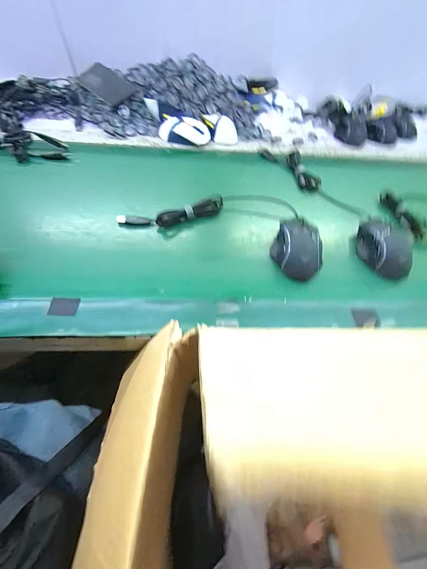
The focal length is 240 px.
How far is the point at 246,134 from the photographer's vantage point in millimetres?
574

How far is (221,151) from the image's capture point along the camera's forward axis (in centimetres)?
56.0

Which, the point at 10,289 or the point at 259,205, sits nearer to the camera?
the point at 10,289

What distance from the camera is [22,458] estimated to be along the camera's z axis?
32.6 centimetres

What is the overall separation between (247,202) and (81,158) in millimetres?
359

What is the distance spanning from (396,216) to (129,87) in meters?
0.672

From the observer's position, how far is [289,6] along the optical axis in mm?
658

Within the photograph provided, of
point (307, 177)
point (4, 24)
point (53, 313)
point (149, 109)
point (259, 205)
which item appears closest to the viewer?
point (53, 313)

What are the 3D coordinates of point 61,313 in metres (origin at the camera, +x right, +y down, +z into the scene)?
(-0.191, 0.036, 0.303)

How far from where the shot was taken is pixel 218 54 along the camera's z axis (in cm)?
83.0

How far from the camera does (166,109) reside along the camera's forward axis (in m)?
0.572

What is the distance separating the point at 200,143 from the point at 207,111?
0.100 meters

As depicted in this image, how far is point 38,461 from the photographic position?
0.331 m

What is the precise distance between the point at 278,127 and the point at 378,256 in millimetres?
450

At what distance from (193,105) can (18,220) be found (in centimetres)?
45.9

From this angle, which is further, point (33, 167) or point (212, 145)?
point (212, 145)

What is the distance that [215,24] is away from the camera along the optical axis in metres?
0.709

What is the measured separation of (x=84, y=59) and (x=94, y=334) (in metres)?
1.215

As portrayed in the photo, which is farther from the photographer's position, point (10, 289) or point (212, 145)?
point (212, 145)

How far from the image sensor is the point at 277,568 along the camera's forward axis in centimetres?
31.4

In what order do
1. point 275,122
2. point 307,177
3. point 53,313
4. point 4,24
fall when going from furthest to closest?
point 4,24 > point 275,122 > point 307,177 > point 53,313

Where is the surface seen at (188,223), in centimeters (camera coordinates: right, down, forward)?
(-4.2, -10.4, 41.2)

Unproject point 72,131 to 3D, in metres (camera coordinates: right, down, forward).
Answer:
(-0.324, -0.351, 0.555)
